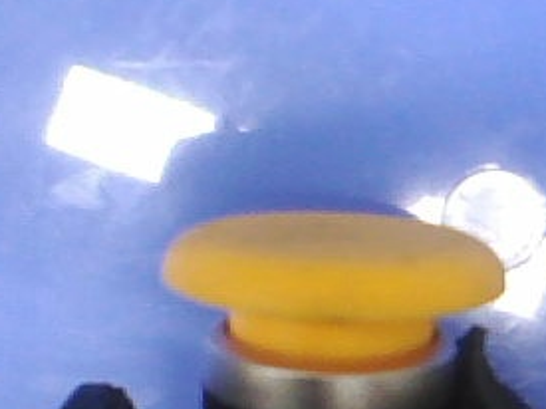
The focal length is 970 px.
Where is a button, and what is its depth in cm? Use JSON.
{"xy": [330, 316], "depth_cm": 10.8}
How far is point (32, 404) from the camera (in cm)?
14.9
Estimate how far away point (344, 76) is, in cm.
14.6
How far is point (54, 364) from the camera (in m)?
0.149
